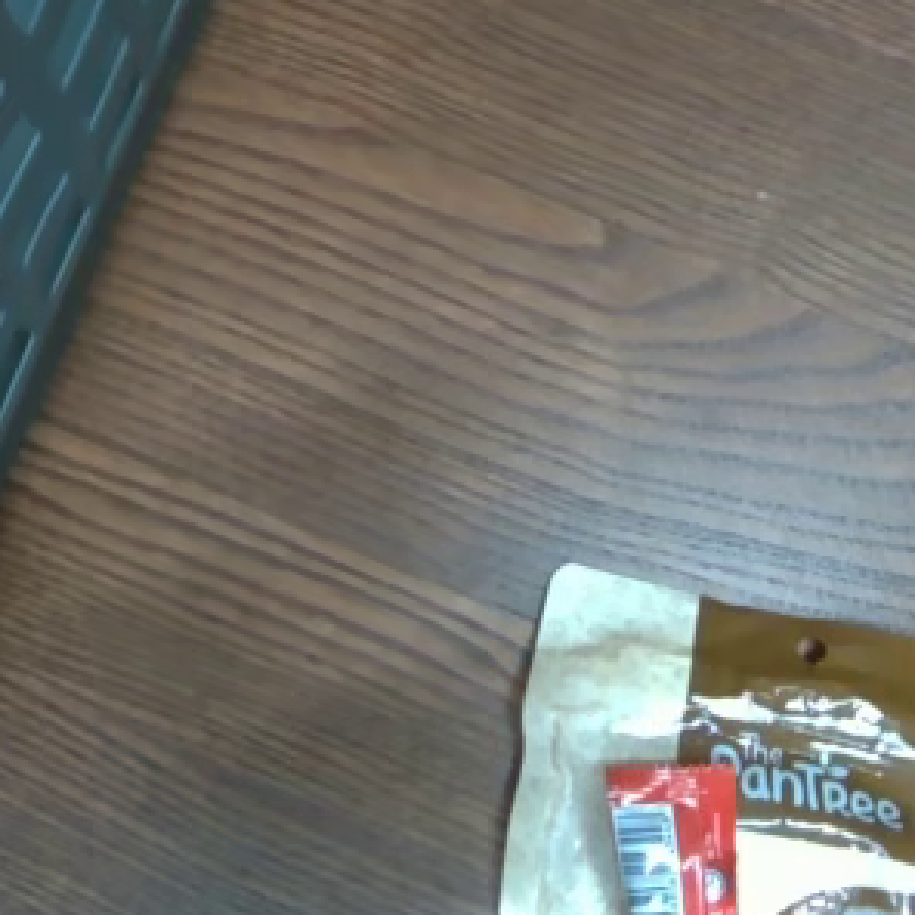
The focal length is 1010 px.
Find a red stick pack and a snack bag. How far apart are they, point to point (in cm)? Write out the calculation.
Red stick pack: at (669, 799), depth ≈ 26.1 cm
Snack bag: at (891, 740), depth ≈ 27.7 cm
Gap in the image plane ≈ 6.5 cm
Depth gap = 27.7 - 26.1 = 1.6 cm
Total distance = √(gap in the image plane² + depth gap²) = √(6.5² + 1.6²) = 6.7 cm
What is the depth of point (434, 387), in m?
0.303
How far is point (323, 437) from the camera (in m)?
0.300
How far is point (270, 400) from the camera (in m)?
0.300
